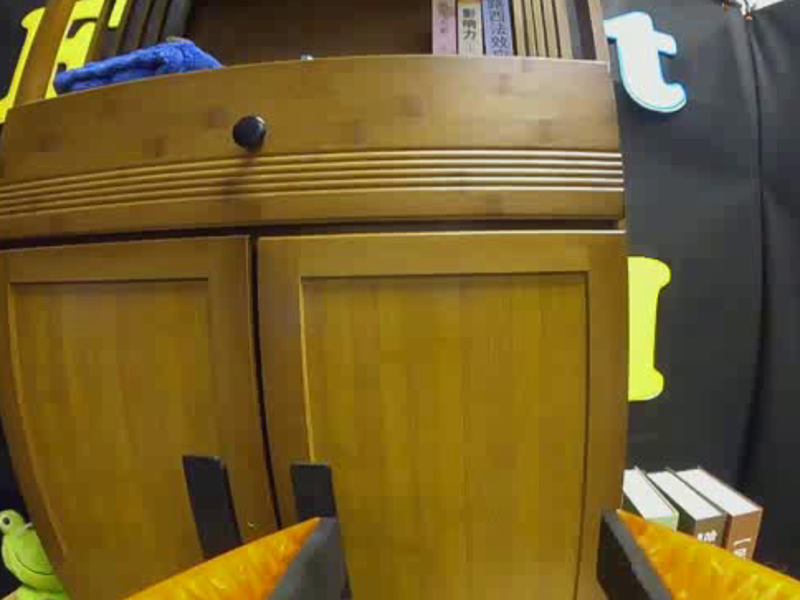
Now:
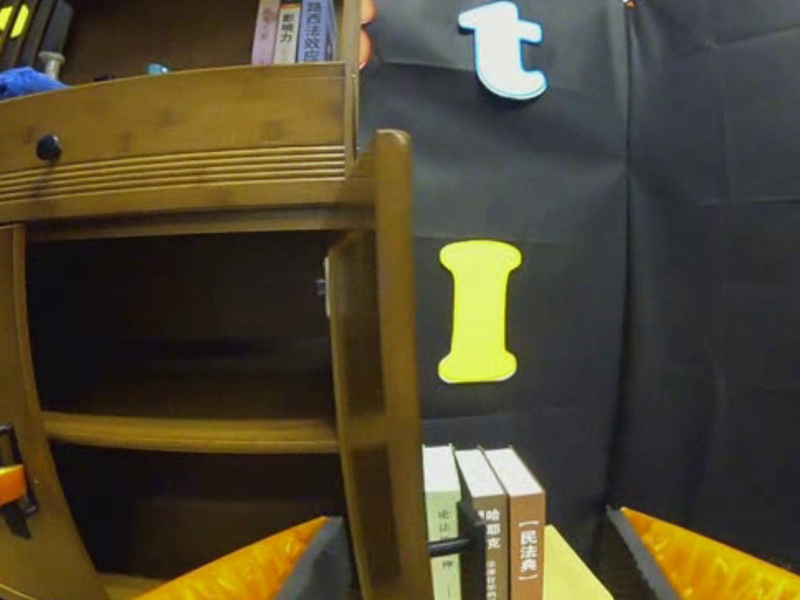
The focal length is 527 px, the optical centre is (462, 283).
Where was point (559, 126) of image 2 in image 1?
[696, 140]
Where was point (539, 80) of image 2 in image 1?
[680, 93]
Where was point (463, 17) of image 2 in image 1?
[606, 26]
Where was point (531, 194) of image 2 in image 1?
[674, 209]
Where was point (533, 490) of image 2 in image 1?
[747, 509]
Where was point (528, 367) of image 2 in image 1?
[674, 385]
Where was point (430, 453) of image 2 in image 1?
[628, 475]
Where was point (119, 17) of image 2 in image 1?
[247, 9]
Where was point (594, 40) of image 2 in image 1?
[721, 54]
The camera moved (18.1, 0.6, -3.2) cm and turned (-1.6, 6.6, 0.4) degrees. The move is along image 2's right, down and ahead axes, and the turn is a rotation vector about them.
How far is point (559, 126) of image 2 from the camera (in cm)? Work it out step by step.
Same point in image 1: (696, 140)
Lens distortion: too large to triangulate
Estimated depth ≈ 113.5 cm
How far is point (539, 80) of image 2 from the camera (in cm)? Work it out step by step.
Same point in image 1: (680, 93)
Lens distortion: too large to triangulate
Estimated depth ≈ 111.0 cm
